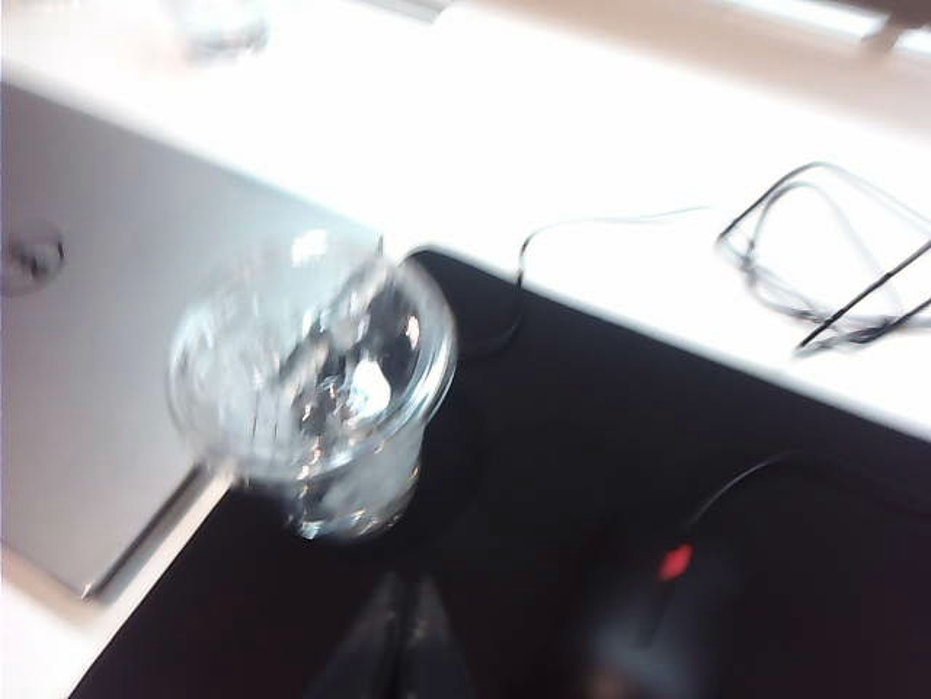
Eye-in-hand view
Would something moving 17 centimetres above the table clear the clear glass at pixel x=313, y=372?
Yep
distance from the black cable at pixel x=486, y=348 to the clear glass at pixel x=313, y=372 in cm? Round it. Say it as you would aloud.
Fifteen centimetres
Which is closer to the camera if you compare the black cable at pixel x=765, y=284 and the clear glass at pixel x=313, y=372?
The clear glass
